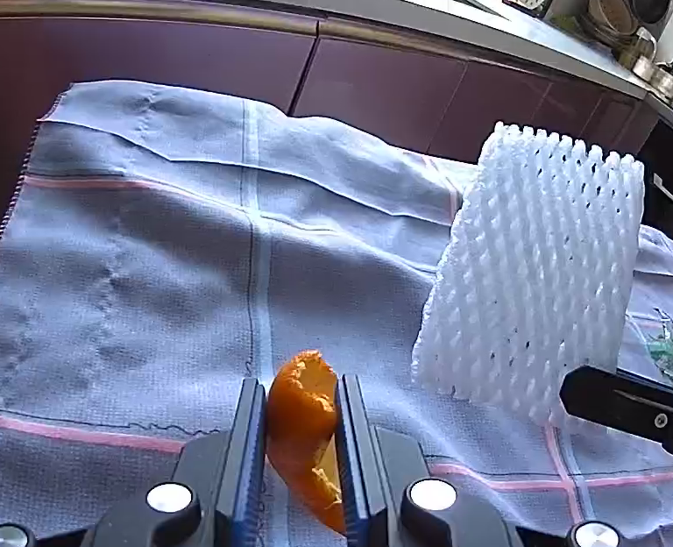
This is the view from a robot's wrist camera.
What depth would a depth sensor at the camera report for the grey cloth-covered table at [134, 304]? 231 mm
depth check: the spot at [368, 173] beyond the orange peel? yes
